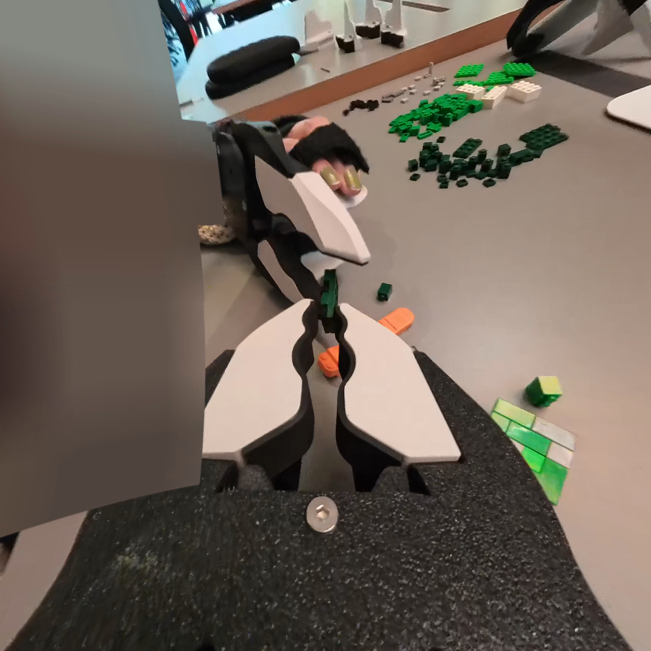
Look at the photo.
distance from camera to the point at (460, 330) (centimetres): 18
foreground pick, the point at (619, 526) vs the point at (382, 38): point at (619, 526)
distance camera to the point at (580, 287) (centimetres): 18
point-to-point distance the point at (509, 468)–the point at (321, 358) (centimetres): 12
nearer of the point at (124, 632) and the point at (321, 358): point at (124, 632)
